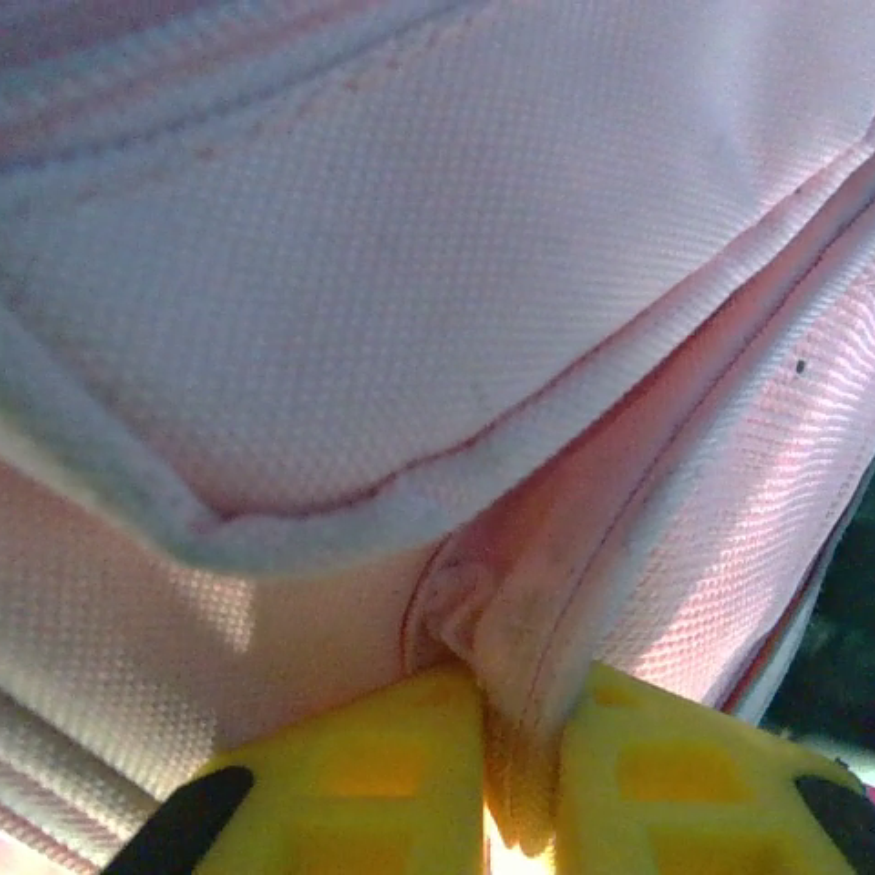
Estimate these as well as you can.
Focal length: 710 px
**From fingertips to the pink backpack at pixel column 380, row 338, what's the distance?**
5.1 centimeters

